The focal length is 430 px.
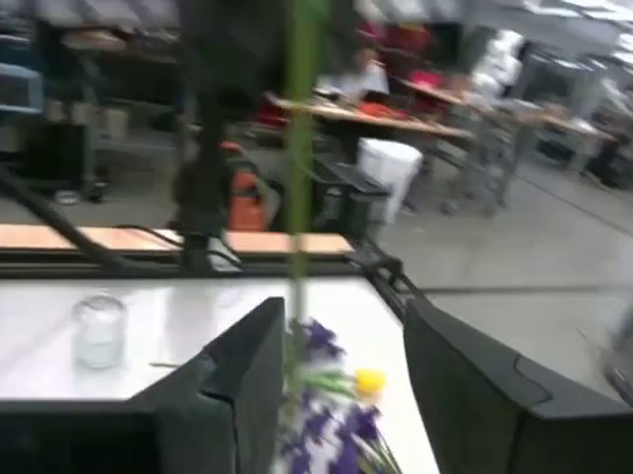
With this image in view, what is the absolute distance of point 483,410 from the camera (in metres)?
0.07

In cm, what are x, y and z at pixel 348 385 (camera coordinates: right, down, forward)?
(4.6, 21.5, 61.5)

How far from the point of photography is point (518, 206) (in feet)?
15.87

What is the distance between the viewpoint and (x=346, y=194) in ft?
8.36

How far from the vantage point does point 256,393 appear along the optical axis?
0.237 feet

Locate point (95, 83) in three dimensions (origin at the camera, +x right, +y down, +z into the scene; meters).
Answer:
(-1.344, -0.933, 2.528)

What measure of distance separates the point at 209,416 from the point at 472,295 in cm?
293.0

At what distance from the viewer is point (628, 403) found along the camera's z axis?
2.15 metres

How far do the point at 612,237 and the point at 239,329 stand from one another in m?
5.44

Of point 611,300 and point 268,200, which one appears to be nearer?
point 268,200

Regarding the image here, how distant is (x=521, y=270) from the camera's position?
10.866ft

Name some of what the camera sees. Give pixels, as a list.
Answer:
- green stem (302, 119)

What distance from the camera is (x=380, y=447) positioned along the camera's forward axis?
0.51 metres

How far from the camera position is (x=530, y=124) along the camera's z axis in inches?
154.22

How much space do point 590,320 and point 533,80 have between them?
116.72 inches

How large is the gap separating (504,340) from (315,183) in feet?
4.55

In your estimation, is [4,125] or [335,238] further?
[4,125]

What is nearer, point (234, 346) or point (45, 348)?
point (234, 346)
